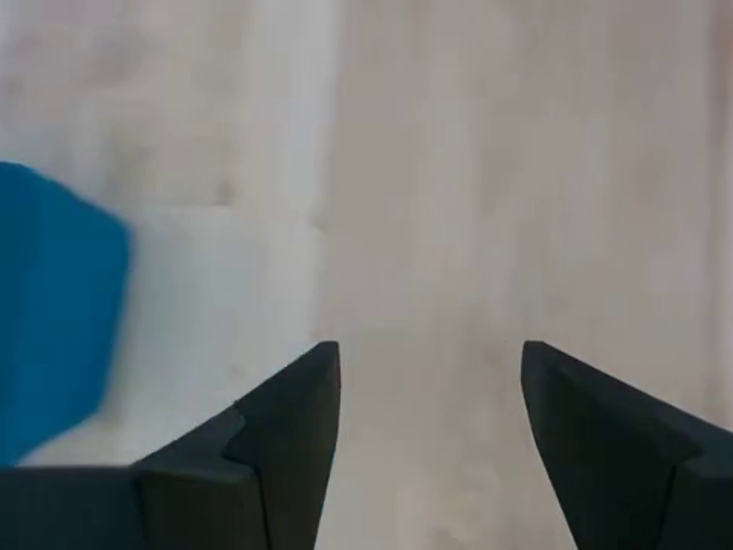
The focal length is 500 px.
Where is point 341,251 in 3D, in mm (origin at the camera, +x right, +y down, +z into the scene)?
(-12, -12, 247)

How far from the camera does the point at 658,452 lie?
0.059 meters

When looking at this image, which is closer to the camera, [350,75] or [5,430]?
[5,430]

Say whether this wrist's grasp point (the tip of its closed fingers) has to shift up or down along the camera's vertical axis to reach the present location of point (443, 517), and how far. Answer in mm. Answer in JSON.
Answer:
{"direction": "down", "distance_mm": 94}

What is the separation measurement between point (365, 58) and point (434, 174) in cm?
7.1

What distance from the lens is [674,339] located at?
0.223 meters

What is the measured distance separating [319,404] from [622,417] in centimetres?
4.8

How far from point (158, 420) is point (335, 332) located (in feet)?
0.329

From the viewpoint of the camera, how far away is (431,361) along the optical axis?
9.31 inches

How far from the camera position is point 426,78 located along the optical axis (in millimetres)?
249

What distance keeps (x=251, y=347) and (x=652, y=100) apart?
23.1 cm

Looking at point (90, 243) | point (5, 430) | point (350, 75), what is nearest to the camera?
point (5, 430)

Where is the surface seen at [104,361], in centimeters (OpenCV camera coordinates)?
(-13.0, 4.3, 25.0)

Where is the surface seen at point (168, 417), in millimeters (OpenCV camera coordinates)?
(-99, 72, 251)

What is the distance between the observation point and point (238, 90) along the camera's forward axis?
0.858ft

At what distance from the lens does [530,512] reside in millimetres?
224

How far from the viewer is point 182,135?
26.3 centimetres

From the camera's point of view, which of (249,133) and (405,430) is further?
(249,133)

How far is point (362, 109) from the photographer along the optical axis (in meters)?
0.252

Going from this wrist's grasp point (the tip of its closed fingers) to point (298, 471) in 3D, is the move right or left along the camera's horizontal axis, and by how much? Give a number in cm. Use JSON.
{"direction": "left", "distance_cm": 2.5}

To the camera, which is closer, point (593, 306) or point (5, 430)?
point (5, 430)

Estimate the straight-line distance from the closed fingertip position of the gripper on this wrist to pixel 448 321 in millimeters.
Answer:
131

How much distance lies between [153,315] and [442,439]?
15.7 cm

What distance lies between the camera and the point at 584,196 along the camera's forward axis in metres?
0.234

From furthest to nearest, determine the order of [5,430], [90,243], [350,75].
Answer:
[350,75]
[90,243]
[5,430]

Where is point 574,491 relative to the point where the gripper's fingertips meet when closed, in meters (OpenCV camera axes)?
(0.020, 0.016, -0.028)

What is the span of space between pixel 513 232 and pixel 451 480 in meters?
0.122
